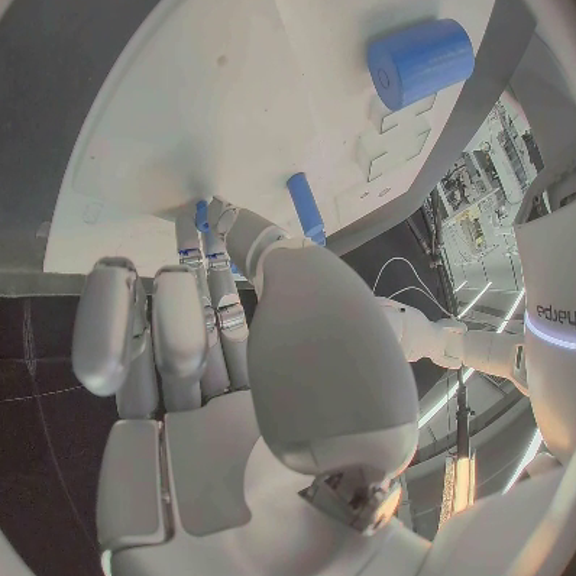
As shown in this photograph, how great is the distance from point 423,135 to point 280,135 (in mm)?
141

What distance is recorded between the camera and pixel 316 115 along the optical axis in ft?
0.35

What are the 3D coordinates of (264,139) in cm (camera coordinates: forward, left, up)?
(11.0, 1.4, 7.6)

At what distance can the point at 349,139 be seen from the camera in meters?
0.14

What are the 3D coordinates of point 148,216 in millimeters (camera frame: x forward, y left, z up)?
(121, 107, 44)

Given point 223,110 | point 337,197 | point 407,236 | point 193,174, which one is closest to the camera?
point 223,110

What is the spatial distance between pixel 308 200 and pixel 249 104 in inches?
2.81

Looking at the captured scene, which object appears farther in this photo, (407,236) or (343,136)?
(407,236)

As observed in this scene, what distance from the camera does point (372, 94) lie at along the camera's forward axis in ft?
0.34

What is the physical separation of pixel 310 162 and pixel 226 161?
2.98 inches

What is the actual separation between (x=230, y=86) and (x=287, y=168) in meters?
0.08

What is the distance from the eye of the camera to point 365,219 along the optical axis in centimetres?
42.1

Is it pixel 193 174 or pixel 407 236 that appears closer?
pixel 193 174

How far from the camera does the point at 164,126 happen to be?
68 millimetres

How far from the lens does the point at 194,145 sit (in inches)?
3.48

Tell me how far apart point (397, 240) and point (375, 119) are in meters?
0.76

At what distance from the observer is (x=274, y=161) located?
13.3 centimetres

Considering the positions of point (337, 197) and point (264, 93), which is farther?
point (337, 197)

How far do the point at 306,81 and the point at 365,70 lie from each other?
4.1cm

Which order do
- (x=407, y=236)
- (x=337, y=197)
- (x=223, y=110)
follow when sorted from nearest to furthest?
1. (x=223, y=110)
2. (x=337, y=197)
3. (x=407, y=236)

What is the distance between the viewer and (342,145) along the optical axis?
147 mm

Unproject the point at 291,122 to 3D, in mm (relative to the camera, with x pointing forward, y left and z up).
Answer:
(106, -4, 84)

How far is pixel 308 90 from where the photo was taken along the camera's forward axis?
8.8cm
